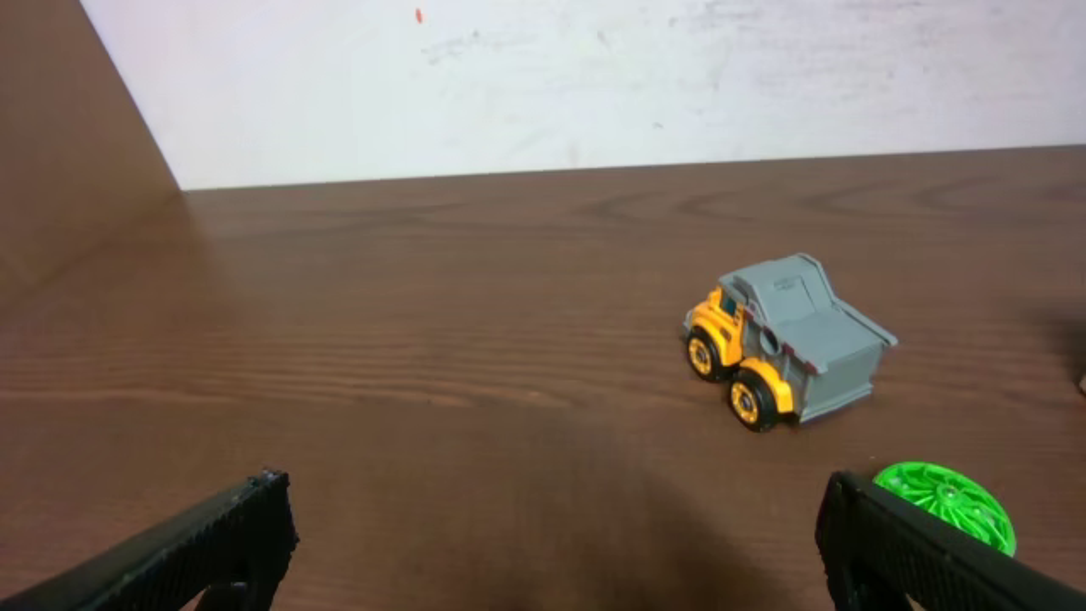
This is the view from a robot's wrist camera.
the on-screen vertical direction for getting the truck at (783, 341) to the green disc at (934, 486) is down
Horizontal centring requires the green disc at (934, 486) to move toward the left.
